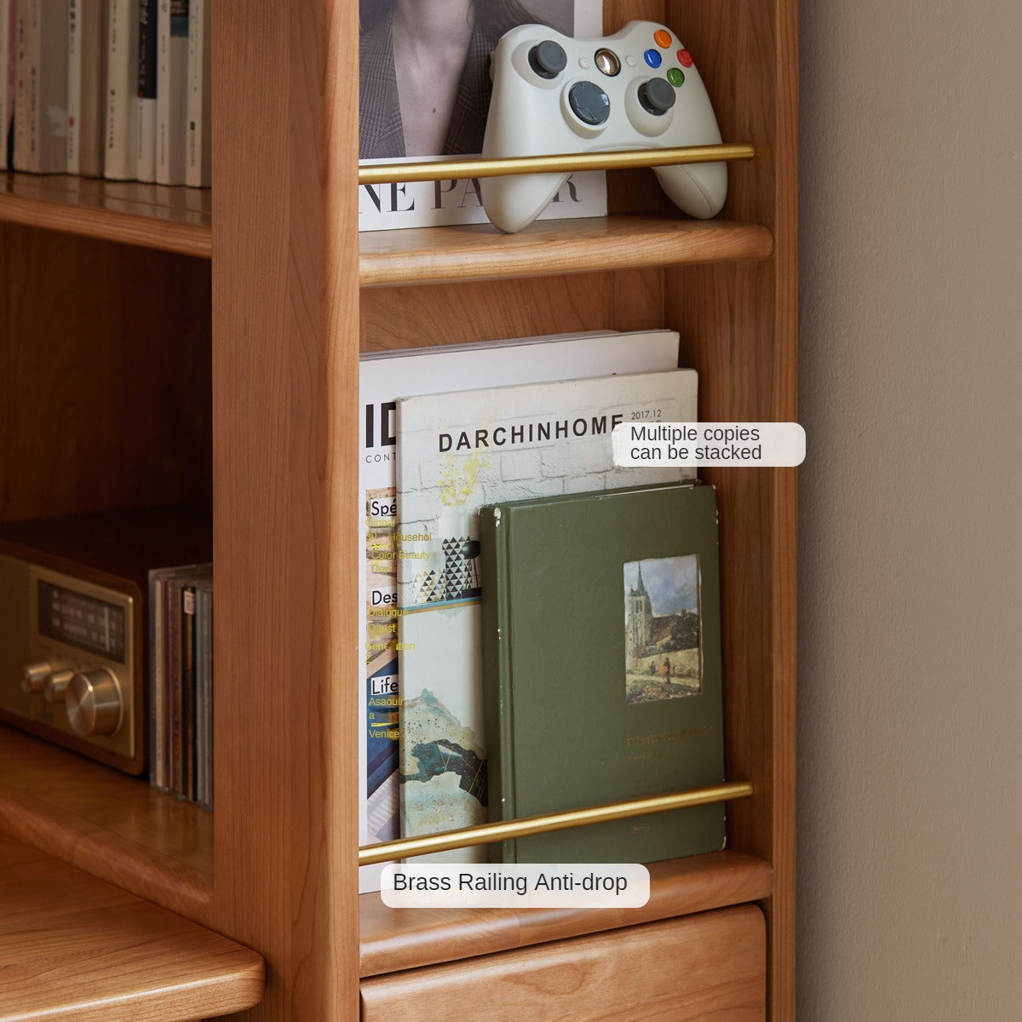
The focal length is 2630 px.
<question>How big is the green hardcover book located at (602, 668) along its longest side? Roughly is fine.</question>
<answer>0.2 m.</answer>
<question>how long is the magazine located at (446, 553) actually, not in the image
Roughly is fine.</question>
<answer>0.3 m.</answer>
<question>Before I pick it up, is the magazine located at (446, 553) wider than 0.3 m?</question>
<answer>No.</answer>
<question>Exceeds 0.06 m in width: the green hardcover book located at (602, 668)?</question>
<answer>Yes.</answer>
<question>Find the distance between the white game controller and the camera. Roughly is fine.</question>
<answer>1.6 m.</answer>
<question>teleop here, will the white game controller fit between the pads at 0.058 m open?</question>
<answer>No.</answer>
